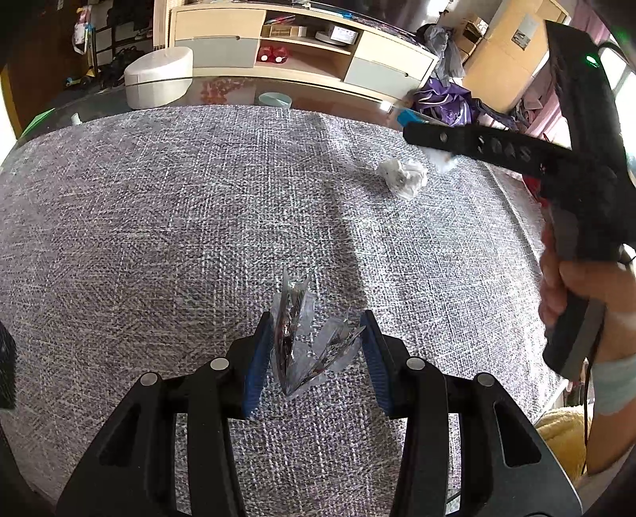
1. Along the optical axis, what's the offset from pixel (282, 204) to pixel (236, 62)?
The distance from the camera to pixel (236, 62) exceeds that to pixel (282, 204) by 75.7cm.
2. Report the depth value at pixel (414, 115).
Pixel (414, 115) lies at roughly 15.6cm from the camera.
3. Find the depth of pixel (457, 441).
Measured from the camera, pixel (457, 441) is 11.9cm away.
4. Based on this photo, what's the distance between pixel (470, 100) and pixel (414, 115)?
distance from pixel (470, 100) to pixel (414, 115) is roughly 167.7cm
5. quick check: pixel (470, 100) or pixel (489, 215) closer to cam?
In the depth comparison of pixel (470, 100) and pixel (489, 215), the closer one is pixel (489, 215).
